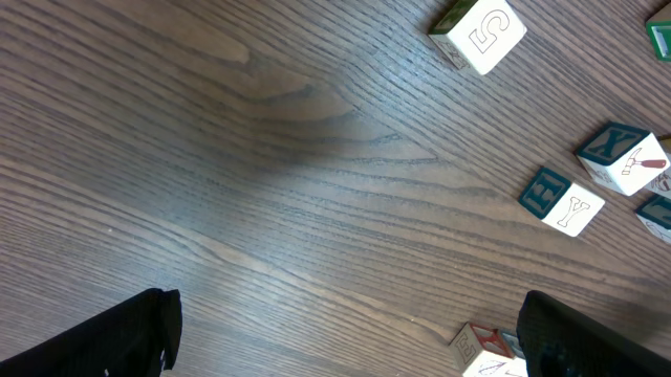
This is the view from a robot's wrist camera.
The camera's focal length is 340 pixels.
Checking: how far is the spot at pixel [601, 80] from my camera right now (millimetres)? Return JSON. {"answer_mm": 213}
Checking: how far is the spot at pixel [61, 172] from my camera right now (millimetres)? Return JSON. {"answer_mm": 202}
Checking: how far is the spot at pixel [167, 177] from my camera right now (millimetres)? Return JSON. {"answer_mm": 210}
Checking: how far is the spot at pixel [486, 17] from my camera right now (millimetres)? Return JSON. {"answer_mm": 163}
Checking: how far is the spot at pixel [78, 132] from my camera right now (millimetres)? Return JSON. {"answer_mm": 194}
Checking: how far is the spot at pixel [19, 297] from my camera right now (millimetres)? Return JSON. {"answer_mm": 234}
